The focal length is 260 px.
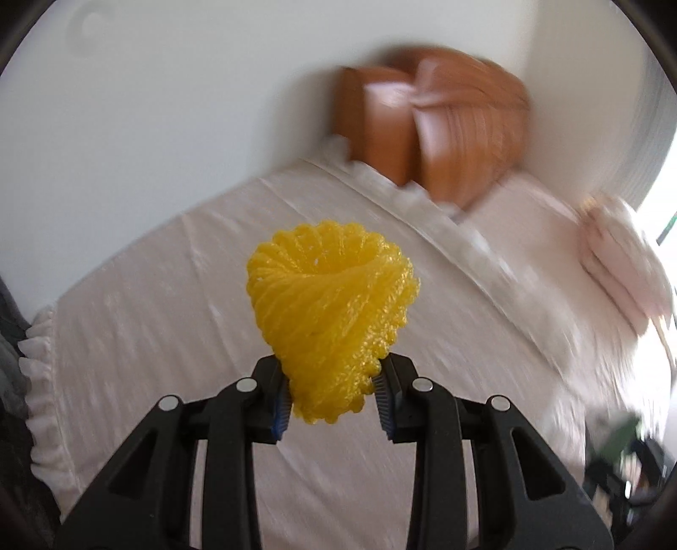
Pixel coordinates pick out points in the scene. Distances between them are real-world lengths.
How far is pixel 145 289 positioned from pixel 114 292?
0.217ft

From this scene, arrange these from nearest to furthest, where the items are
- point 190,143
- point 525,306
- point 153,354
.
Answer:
point 153,354, point 525,306, point 190,143

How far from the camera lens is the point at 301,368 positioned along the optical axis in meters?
0.081

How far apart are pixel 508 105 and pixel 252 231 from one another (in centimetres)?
116.0

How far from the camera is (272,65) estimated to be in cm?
31.4

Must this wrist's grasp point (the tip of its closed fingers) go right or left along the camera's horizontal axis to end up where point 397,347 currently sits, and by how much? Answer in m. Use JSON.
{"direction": "right", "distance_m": 0.068}

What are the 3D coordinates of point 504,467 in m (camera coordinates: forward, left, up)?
(0.039, -0.041, -0.046)

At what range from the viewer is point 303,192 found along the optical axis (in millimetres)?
423

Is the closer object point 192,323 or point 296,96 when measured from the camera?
point 192,323

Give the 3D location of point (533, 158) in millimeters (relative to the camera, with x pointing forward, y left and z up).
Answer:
(1197, -1292, 756)

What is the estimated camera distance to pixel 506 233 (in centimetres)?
87.4

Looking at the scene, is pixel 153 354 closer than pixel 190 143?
Yes

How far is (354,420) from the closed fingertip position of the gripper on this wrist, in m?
0.137

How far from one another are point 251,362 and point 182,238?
23.3cm

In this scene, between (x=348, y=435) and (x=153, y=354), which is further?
(x=153, y=354)

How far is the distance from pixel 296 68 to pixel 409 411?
48.8 centimetres

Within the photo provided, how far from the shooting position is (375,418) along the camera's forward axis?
220 mm

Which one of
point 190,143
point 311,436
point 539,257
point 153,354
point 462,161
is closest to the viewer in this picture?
point 311,436

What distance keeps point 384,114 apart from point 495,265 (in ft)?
1.052

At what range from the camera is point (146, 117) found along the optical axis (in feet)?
0.804

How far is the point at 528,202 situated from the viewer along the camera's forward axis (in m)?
1.054

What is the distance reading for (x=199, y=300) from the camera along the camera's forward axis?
28.6 centimetres

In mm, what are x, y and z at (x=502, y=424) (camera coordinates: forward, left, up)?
(52, -47, -41)

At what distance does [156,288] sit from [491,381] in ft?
1.427

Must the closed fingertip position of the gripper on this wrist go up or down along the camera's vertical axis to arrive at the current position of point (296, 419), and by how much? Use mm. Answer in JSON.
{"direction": "down", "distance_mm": 101}

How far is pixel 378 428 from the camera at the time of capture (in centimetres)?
21.4

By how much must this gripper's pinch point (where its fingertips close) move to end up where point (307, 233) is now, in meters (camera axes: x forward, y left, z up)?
(0.009, 0.014, 0.057)
